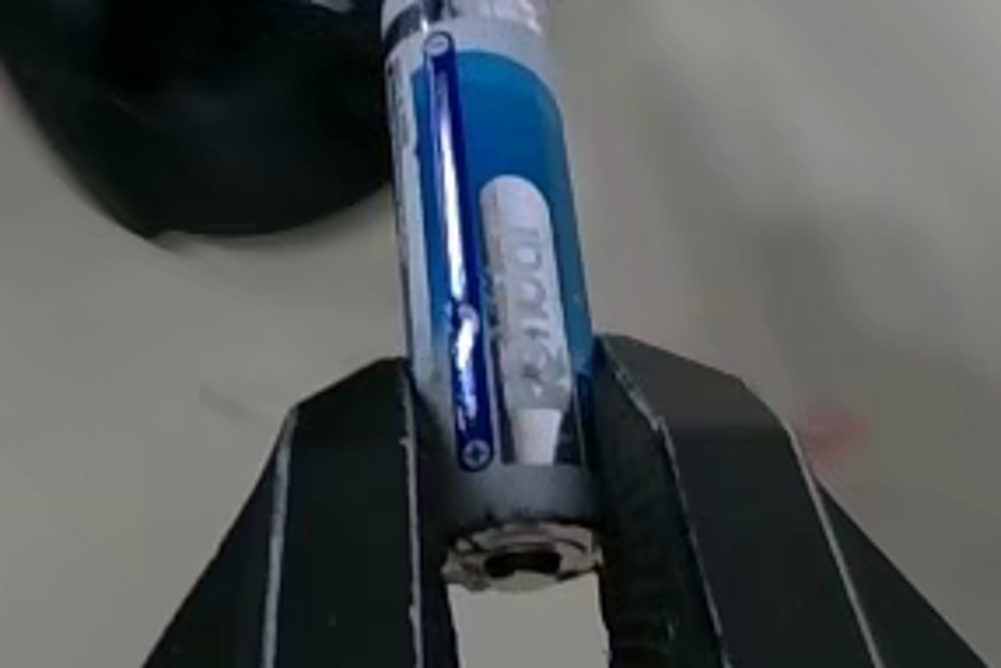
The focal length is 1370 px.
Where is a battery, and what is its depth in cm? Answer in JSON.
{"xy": [481, 162], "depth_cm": 10.5}
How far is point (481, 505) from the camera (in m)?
0.087
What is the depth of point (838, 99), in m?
0.155
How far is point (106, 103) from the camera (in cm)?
14.6
